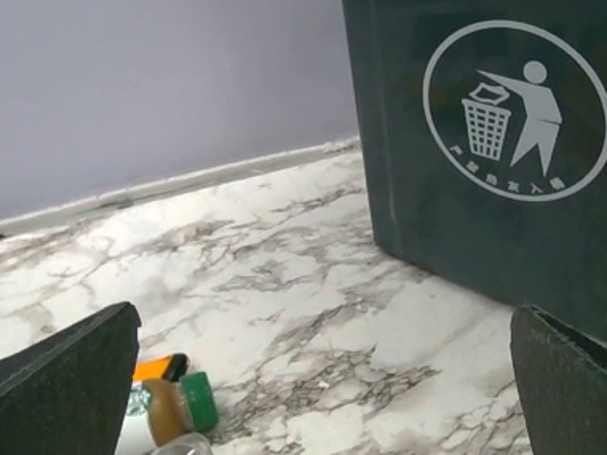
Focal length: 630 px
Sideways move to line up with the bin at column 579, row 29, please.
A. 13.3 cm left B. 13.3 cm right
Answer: B
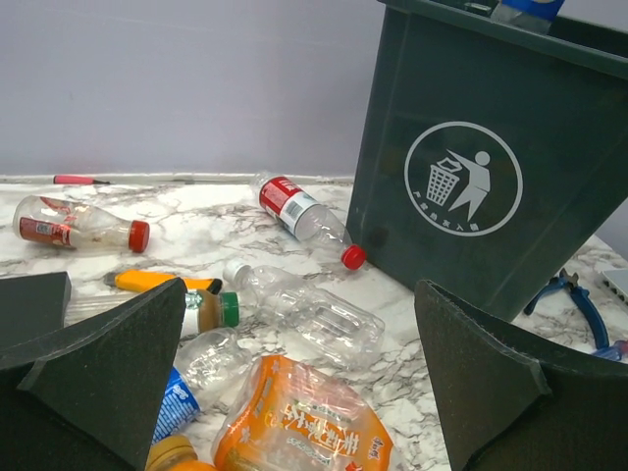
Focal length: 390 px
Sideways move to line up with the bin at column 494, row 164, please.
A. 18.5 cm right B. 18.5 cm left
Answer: A
